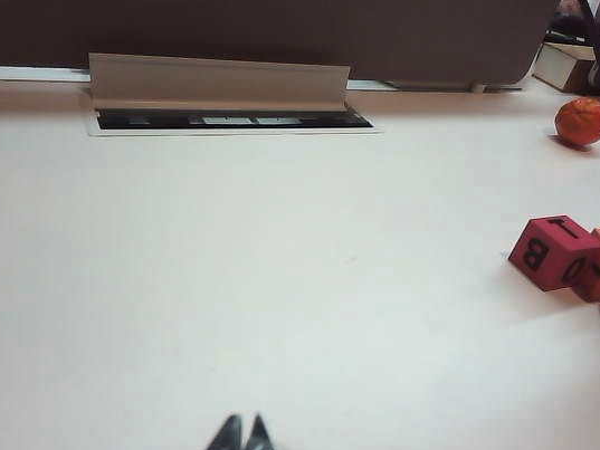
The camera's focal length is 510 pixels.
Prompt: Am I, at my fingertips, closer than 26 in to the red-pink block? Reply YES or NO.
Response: YES

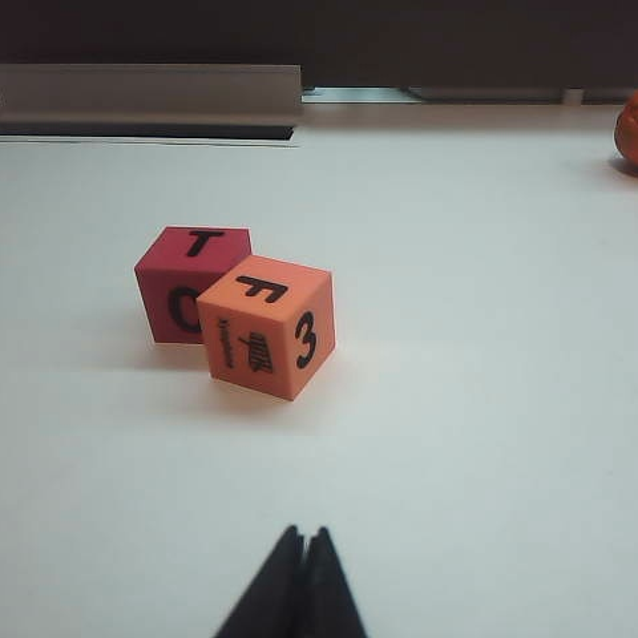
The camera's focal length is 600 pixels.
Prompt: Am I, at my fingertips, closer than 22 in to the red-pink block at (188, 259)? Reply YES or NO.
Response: YES

